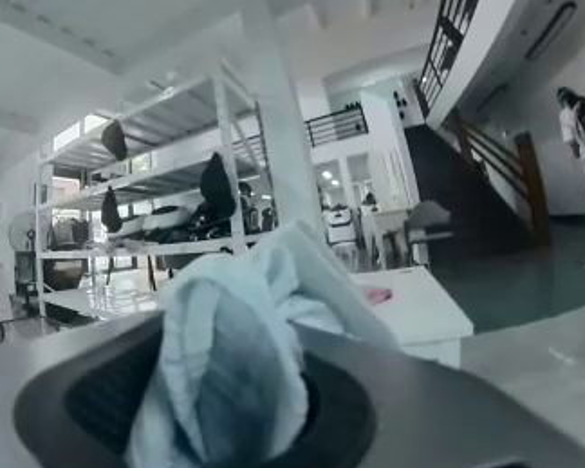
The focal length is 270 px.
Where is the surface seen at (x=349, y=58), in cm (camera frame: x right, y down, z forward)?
(165.9, -423.3, 611.5)

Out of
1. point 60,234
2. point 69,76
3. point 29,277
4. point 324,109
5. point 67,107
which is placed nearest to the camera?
point 69,76

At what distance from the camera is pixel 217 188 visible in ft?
3.633

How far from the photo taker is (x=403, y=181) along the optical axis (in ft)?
11.018

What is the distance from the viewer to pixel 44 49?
1.300 metres

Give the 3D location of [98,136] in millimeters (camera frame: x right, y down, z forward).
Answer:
(-1293, -634, 1436)

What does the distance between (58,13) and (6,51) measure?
30.24 inches

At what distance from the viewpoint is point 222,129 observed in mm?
1132

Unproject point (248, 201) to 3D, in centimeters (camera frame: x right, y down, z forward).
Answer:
(-24.9, -18.3, 155.4)

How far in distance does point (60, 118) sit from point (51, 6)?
175.0cm

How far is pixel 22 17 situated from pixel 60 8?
324mm

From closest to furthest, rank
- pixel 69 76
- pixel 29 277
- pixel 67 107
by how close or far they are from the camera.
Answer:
pixel 69 76, pixel 67 107, pixel 29 277

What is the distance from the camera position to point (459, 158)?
4.928 metres

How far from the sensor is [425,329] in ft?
2.240

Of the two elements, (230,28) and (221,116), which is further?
(230,28)

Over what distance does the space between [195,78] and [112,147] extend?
2.138ft

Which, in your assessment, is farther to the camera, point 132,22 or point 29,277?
point 29,277

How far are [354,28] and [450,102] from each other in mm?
3177

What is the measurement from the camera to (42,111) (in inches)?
88.08

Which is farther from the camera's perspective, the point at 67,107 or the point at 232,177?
the point at 67,107

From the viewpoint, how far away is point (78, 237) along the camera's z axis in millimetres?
4408

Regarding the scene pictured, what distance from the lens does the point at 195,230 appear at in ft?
4.334

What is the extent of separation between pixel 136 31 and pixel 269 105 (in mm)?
1510
